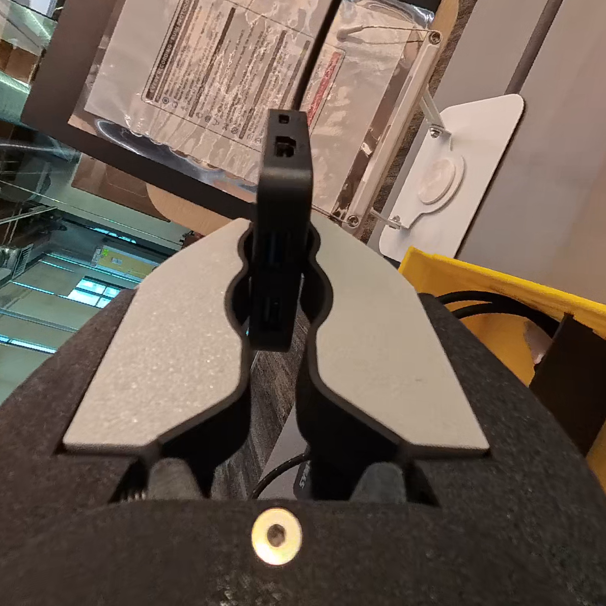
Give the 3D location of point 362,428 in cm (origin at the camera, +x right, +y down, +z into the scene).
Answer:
(0.9, 1.9, 7.0)

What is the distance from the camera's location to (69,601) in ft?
0.155

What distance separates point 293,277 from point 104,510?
67 mm

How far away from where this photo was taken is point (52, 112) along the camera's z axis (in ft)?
1.491

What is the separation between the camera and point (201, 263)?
4.00 inches

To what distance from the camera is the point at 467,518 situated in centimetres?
6.1

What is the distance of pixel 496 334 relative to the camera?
39.3 cm

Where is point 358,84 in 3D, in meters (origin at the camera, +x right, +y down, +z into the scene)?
(0.054, -0.224, 0.391)

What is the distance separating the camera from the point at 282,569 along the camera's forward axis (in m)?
0.052

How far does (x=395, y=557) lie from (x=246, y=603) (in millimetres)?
18

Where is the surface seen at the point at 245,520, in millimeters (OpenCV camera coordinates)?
(-8, 26, 55)

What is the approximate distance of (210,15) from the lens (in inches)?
14.84

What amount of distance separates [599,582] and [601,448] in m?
0.296

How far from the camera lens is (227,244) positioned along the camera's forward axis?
0.109 m

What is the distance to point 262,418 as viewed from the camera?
8.892 ft
